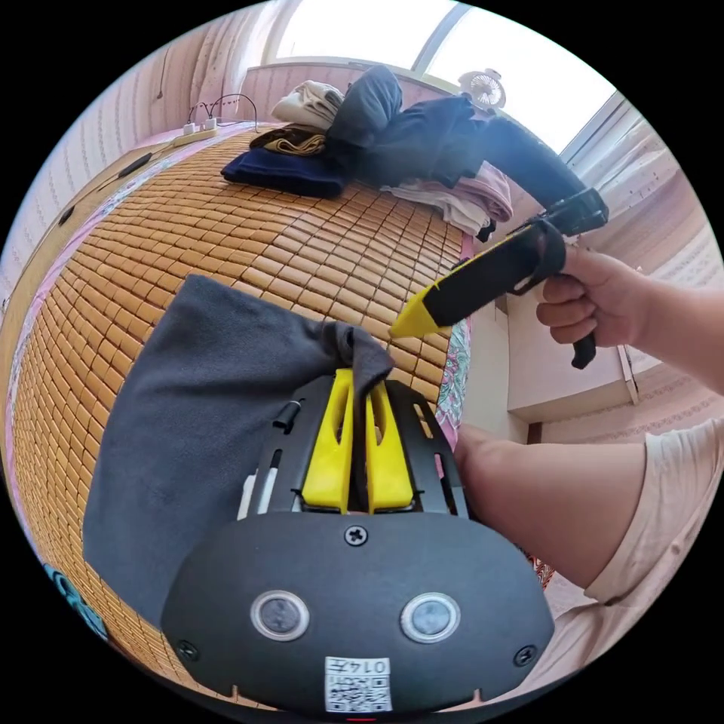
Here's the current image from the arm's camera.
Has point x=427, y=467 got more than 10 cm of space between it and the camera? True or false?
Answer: False.
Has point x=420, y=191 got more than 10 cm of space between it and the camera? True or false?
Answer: True.
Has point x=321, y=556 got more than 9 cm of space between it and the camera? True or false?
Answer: False.
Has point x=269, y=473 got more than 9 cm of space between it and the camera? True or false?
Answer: False.
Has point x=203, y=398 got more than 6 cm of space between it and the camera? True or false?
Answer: True.
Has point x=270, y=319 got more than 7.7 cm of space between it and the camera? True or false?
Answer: True.
